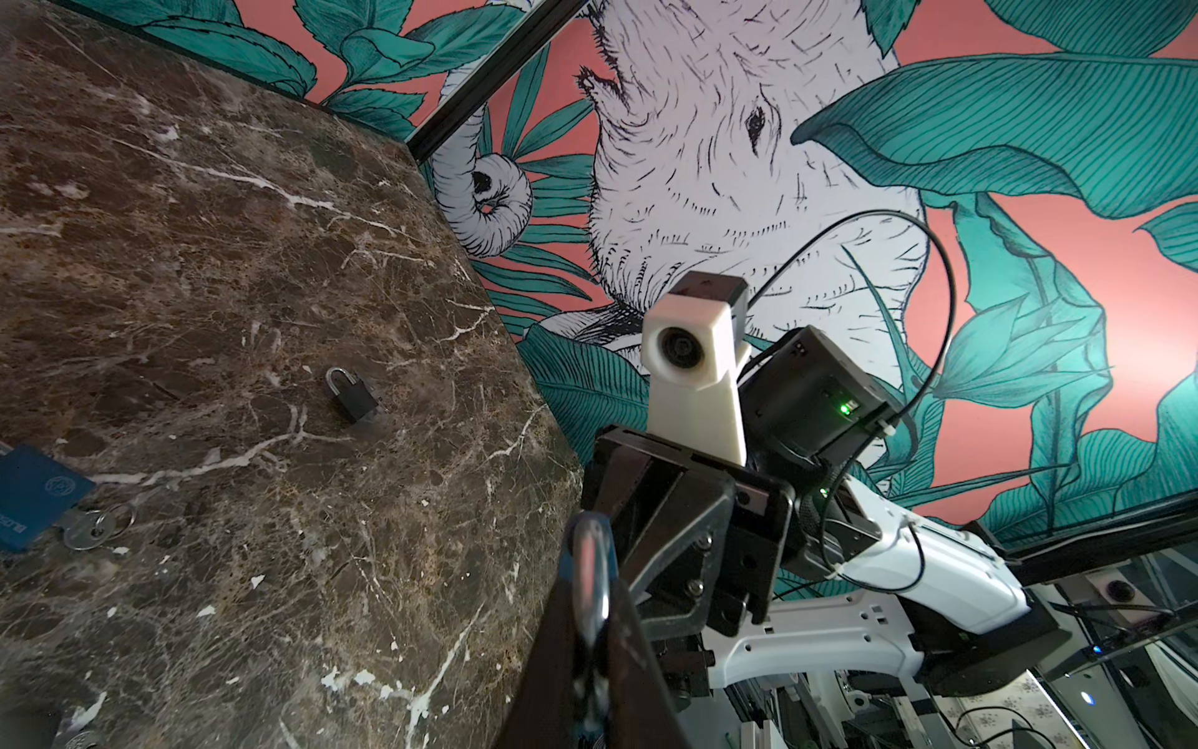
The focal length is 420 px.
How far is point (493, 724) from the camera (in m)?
0.37
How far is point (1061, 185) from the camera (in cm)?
51.9
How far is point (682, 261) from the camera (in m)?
0.68
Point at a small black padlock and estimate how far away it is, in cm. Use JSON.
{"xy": [355, 399], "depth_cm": 38.8}
